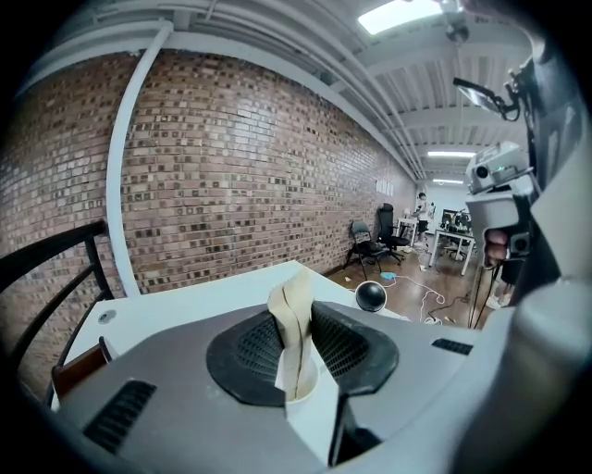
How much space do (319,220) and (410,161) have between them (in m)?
3.848

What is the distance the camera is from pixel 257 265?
1224 mm

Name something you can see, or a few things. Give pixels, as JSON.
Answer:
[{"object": "toothbrush", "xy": [290, 315]}]

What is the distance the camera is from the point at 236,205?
1.006m

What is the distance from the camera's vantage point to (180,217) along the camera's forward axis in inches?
30.70

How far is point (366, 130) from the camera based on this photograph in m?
1.840

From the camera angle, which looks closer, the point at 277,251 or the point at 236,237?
the point at 236,237

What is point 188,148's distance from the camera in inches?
27.56

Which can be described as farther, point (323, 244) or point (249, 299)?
point (323, 244)

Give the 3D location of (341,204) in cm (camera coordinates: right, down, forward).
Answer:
(58.0, -43.0, 177.3)

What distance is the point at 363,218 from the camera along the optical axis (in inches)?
88.08

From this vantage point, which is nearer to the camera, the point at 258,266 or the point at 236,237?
the point at 236,237

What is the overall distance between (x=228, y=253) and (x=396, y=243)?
2.690m

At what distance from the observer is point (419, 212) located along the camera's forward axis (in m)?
3.284

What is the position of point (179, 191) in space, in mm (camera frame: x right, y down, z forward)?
(-780, -302, 742)

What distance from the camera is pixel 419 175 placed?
405.6 cm

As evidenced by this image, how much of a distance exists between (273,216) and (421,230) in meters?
4.431

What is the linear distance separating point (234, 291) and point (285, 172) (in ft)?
3.592
